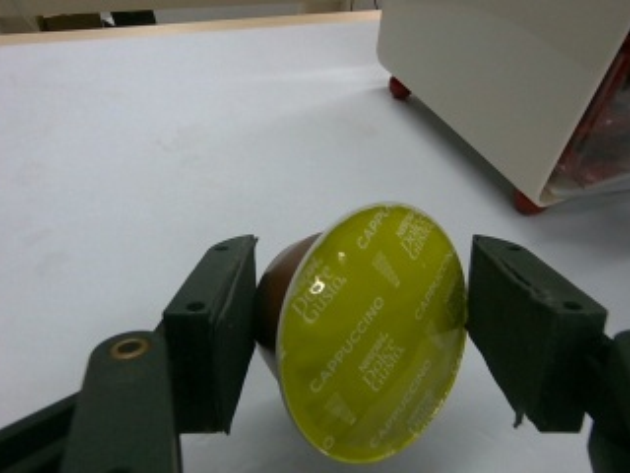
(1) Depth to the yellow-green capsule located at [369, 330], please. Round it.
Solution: 9 centimetres
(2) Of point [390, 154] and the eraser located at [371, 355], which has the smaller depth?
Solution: I can't find the eraser in this picture.
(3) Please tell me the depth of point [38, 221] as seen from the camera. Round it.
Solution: 19 centimetres
